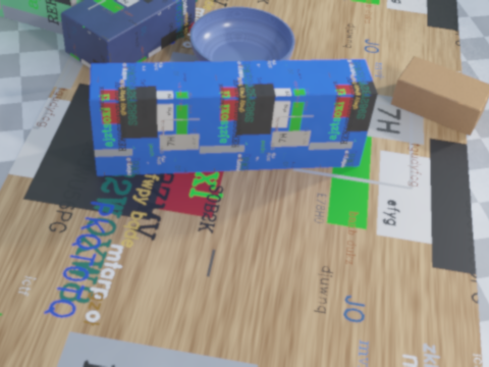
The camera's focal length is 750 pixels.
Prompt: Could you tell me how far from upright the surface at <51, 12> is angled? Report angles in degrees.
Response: 0 deg.

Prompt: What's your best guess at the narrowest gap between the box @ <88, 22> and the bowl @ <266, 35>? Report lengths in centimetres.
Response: 1.4 cm.

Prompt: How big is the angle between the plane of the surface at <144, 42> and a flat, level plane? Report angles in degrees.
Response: 90 deg.

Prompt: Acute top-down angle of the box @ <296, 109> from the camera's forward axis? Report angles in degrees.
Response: 79 deg.

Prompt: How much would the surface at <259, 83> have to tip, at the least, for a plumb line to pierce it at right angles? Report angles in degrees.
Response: 0 deg.

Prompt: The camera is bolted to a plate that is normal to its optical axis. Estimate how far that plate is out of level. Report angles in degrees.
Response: 43 deg.

